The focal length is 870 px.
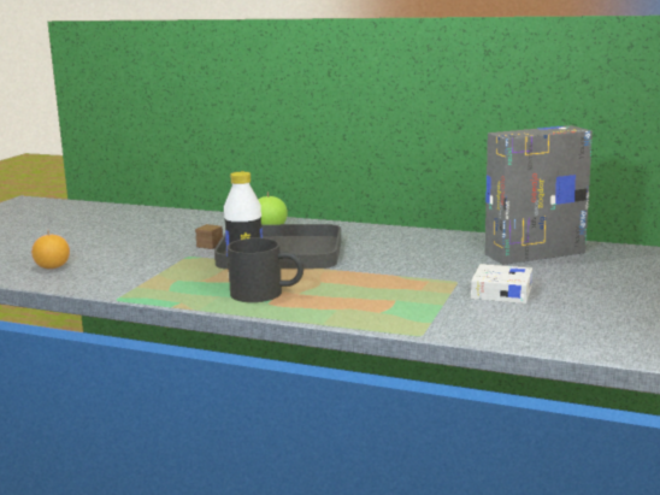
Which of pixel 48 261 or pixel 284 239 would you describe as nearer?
pixel 48 261

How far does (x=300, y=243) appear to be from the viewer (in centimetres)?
155.3

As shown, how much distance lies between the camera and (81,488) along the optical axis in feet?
3.083

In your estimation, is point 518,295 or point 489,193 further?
point 489,193

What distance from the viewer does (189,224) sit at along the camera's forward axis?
1.707 m

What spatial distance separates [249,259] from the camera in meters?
1.267

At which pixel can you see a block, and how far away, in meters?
(208, 236), 1.541 meters

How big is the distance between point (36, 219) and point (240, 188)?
0.630 meters

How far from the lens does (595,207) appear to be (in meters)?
1.683

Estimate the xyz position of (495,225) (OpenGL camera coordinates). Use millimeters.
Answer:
(271, 35, -1426)

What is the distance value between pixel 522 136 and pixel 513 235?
16.0cm

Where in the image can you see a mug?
(258, 270)

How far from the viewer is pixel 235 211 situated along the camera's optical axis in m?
1.339

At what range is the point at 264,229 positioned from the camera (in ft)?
5.247

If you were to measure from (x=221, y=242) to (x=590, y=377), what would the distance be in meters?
0.685

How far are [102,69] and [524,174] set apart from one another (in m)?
1.078

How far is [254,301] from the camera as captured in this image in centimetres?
128.7

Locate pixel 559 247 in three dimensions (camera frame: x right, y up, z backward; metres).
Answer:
(0.381, 0.000, -1.448)

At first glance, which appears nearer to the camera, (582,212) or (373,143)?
(582,212)

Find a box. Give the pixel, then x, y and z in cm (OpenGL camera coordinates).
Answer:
[537, 193], at (33.5, 8.7, -140.5)
